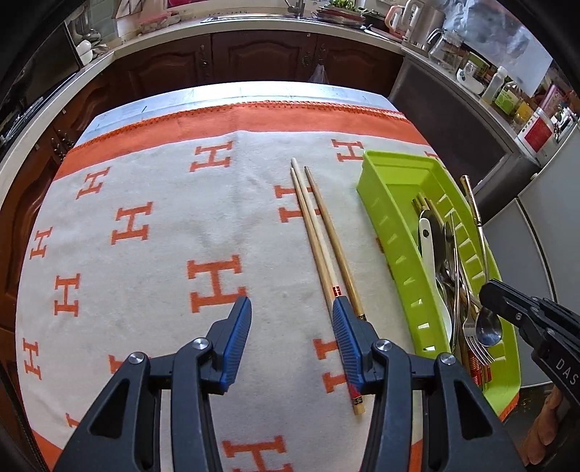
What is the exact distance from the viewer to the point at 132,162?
0.723 ft

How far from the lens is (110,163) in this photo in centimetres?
21.8

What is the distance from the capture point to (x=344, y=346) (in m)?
0.089

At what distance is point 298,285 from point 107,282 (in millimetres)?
178

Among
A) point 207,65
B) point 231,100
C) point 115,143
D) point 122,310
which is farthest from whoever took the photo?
point 207,65

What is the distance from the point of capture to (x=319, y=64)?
2.059ft

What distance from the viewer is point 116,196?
0.195 metres

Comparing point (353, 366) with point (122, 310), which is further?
point (122, 310)

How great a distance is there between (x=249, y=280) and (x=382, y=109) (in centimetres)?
40.8

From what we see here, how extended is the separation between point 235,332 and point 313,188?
17.4cm

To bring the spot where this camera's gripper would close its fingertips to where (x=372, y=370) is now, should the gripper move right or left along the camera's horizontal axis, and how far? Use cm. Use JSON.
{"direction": "right", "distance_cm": 3.0}

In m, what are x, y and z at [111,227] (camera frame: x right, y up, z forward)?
(-0.185, 0.020, 0.178)

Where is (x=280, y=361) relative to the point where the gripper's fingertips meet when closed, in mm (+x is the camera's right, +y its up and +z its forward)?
(-6, -49, 19)

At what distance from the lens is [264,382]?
0.461 ft

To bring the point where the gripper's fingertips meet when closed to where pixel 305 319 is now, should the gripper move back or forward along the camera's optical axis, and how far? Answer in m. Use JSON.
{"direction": "forward", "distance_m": 0.036}

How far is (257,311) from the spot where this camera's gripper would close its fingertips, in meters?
0.044

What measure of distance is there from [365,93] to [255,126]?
0.312 m

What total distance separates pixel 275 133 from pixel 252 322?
22.9 centimetres

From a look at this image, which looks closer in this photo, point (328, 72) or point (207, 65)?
point (207, 65)

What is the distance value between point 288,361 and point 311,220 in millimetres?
124

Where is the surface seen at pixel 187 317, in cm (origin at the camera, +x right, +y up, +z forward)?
(-7.9, -5.5, 15.5)

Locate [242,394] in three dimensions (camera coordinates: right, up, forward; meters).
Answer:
(-0.034, -0.107, 0.134)

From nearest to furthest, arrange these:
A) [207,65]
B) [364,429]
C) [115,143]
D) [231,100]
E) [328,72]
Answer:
[364,429] → [115,143] → [231,100] → [207,65] → [328,72]

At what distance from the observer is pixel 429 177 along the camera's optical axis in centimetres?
23.7

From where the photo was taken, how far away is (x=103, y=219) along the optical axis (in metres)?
0.181

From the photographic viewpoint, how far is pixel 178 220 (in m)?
0.191

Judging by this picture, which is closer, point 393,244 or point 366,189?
point 393,244
